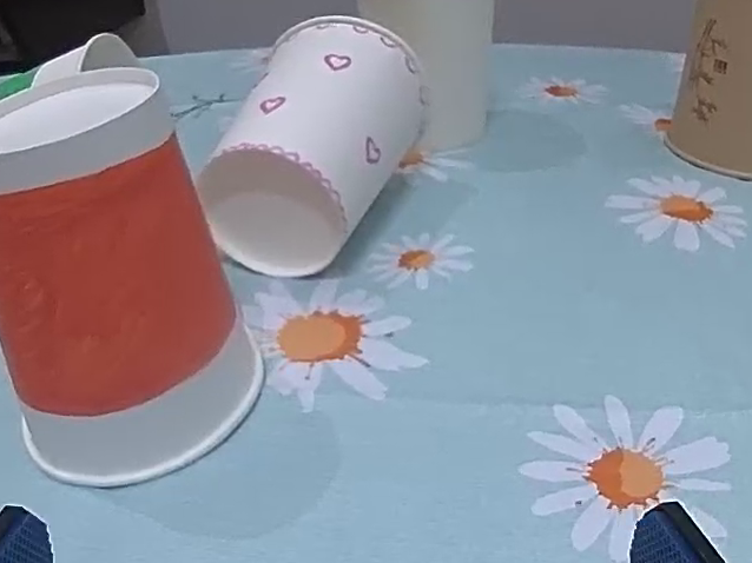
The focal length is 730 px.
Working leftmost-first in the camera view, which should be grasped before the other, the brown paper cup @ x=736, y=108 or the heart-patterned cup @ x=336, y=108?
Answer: the heart-patterned cup
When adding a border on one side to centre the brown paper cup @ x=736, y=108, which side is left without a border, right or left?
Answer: left
